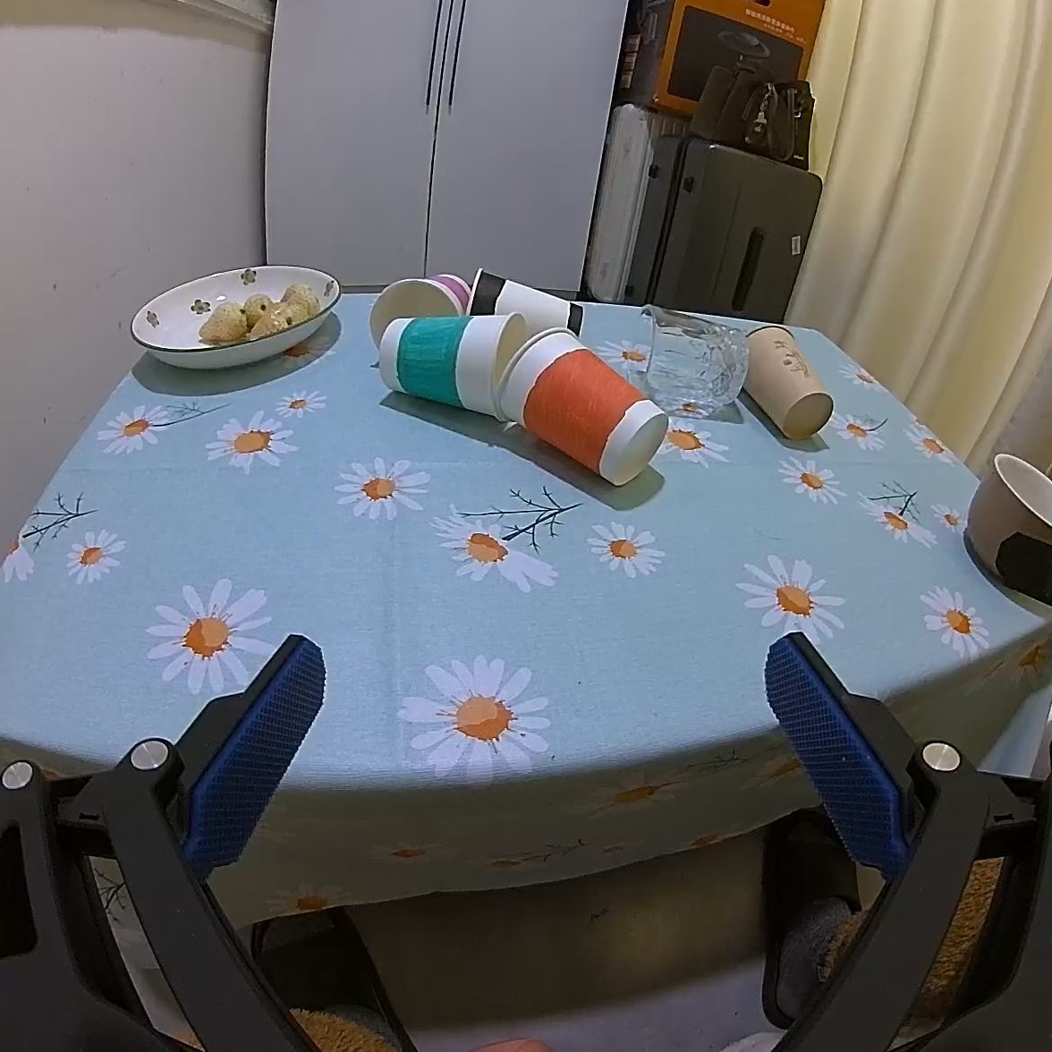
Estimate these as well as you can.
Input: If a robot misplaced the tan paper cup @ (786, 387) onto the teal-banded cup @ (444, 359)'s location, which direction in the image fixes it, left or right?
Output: Right.
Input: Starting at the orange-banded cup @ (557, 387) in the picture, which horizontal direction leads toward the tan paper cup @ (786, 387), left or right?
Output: Right.
